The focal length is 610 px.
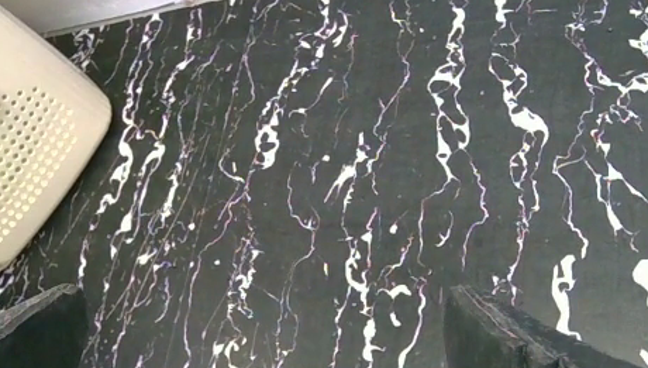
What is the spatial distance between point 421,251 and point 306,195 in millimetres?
112

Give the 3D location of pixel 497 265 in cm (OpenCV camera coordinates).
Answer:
(11.6, 5.5, 41.0)

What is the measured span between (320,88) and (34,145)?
11.01 inches

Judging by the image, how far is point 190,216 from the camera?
544mm

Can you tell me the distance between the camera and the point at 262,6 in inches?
24.40

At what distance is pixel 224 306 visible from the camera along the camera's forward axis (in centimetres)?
48.9

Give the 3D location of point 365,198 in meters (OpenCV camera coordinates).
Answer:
(0.032, 0.012, 0.475)

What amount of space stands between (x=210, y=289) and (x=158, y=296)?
0.180 feet

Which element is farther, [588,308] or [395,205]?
[395,205]

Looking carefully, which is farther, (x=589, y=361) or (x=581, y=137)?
(x=581, y=137)

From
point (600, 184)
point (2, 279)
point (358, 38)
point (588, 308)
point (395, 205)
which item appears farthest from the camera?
point (2, 279)

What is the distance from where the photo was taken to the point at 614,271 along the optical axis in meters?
0.378

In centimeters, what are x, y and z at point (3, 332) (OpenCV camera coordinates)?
(-5.6, 2.6, 10.1)

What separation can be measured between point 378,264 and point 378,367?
75 millimetres

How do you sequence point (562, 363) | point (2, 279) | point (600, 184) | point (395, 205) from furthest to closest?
point (2, 279) > point (395, 205) > point (600, 184) > point (562, 363)

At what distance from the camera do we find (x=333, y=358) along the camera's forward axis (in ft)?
1.414

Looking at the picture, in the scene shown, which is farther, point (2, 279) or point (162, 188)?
point (2, 279)

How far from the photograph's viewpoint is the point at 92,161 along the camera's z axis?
63.6 centimetres

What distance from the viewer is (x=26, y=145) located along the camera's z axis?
56.8 centimetres

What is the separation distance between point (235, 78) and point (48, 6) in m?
0.329

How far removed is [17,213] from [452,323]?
558 mm

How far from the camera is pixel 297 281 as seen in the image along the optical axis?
47.0cm

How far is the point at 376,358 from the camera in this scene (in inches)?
16.42
